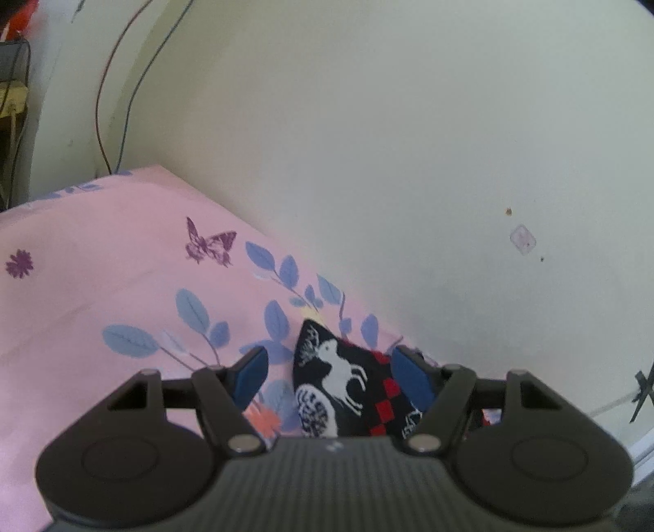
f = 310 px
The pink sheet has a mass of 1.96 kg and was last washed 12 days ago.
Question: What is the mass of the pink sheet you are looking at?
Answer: The pink sheet has a mass of 1.96 kg.

Question: Is the spot at column 343, row 389 more in the foreground than the cream wall at column 409, row 143?
Answer: yes

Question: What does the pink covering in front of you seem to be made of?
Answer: It seems to be made of soft woven fabric, like a bedsheet.

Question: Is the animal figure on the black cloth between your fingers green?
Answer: No, the animal figure on the black cloth is white.

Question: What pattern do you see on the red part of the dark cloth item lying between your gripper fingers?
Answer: Red and black checks

